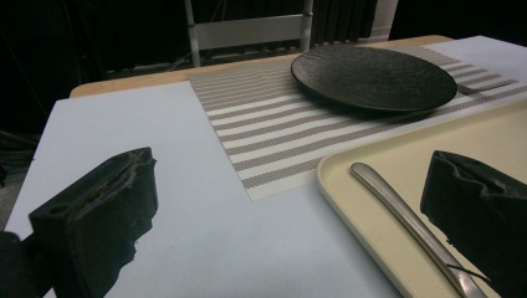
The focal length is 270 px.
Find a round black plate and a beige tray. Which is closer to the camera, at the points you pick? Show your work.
Round black plate: pixel (374, 77), depth ≈ 38.1 cm
Beige tray: pixel (398, 162), depth ≈ 24.4 cm
Compare the depths: 24.4 < 38.1
Closer: beige tray
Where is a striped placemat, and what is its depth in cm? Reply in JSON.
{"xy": [274, 127], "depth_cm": 29.5}
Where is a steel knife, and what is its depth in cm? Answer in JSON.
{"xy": [410, 226], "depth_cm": 18.7}
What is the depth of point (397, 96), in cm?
33.5
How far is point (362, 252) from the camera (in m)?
0.178
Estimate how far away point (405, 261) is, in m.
0.169
